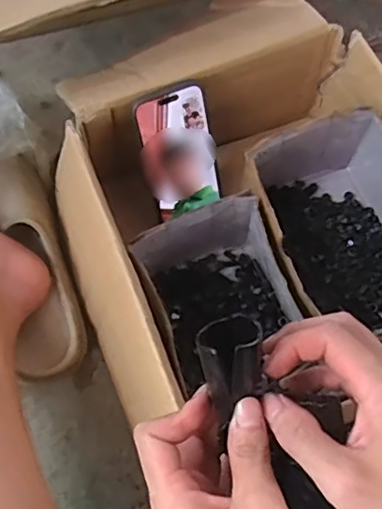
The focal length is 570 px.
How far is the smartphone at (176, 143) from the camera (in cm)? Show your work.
Edges: (163, 91), (192, 210)
Real size across the view: about 11.9 cm
Apparent size = sqrt((192 - 163)^2 + (210 - 91)^2) = 122 px
Depth = focal length * real size / apparent size = 570 * 11.9 / 122 = 55.6 cm
